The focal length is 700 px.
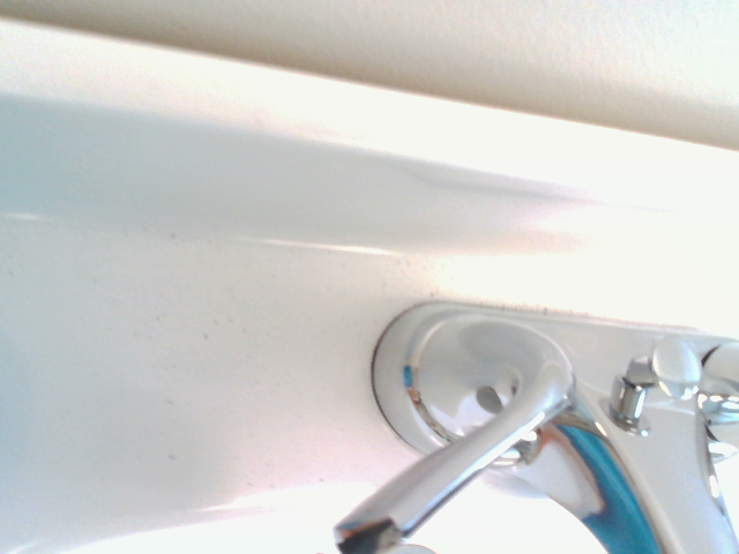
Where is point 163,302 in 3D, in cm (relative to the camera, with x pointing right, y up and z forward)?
(-5.4, -0.8, 18.2)

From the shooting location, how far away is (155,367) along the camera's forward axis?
0.588 feet

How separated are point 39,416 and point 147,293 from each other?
38 mm

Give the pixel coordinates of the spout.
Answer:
(631, 492)

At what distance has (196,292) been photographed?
18.6cm

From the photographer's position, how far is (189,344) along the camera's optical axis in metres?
0.183

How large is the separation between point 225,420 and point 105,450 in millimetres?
29

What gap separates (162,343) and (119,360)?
11 mm

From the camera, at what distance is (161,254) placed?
7.25 inches

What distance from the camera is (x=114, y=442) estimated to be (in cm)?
17.3

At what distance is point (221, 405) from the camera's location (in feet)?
0.602

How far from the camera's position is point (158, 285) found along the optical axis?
0.183 m

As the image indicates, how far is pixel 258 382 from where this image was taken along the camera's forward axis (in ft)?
0.617

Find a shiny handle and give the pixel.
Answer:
[462,463]

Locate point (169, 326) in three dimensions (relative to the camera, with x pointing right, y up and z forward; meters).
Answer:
(-0.052, -0.014, 0.182)

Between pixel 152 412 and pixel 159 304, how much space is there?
2.8 cm
